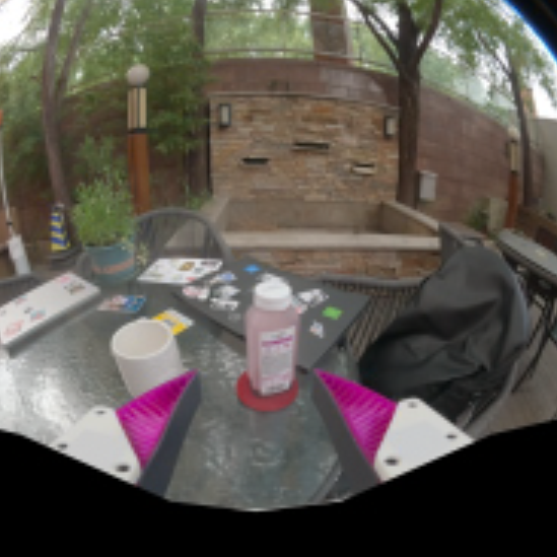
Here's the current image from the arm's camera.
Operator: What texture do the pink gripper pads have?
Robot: The pink pads have a ridged texture.
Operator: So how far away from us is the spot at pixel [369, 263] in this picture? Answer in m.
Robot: From the look of it, the spot at pixel [369, 263] is 2.14 meters from the camera.
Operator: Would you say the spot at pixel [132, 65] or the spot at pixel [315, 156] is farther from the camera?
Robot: Out of the spot at pixel [132, 65] and the spot at pixel [315, 156], the one further from the camera is the spot at pixel [315, 156].
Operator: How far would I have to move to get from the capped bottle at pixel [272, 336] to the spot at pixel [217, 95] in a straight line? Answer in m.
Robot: The estimated distance from the spot at pixel [217, 95] to the capped bottle at pixel [272, 336] is 3.48 meters.
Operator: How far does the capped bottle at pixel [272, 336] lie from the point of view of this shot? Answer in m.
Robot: The camera is separated from the capped bottle at pixel [272, 336] by 0.31 meters.
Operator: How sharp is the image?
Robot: Slightly blurry and low resolution
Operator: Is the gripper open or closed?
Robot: The gripper is open.
